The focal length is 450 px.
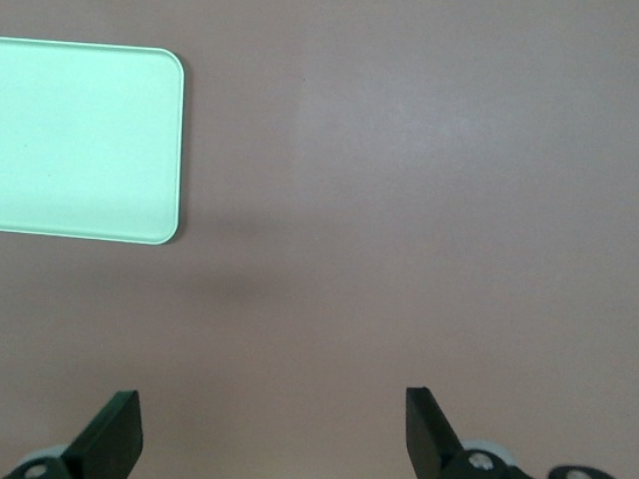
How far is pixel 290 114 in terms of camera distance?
1.990 feet

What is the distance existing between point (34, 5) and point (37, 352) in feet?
1.646

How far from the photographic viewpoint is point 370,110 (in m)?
0.604

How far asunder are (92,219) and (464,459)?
25.31 inches

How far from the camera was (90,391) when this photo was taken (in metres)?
0.686

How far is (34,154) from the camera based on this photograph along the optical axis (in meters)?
0.617

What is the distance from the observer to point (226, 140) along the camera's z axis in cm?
61.4

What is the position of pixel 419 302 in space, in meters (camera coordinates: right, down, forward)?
(0.142, 0.089, 0.651)

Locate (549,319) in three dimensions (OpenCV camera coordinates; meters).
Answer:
(0.327, 0.114, 0.652)

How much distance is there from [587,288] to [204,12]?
0.647m

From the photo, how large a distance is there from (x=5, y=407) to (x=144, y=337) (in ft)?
0.864

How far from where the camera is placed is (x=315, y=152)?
61.5 centimetres

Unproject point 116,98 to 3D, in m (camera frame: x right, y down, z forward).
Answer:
(-0.279, -0.194, 0.603)

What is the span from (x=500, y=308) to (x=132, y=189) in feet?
1.800

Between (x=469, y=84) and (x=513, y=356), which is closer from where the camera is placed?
(x=469, y=84)

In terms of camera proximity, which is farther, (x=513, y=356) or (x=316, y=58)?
(x=513, y=356)

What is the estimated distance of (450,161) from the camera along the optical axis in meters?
0.614

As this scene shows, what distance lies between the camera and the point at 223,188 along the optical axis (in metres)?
0.626

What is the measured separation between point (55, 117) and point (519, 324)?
2.351 ft

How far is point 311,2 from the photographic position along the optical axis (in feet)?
1.903
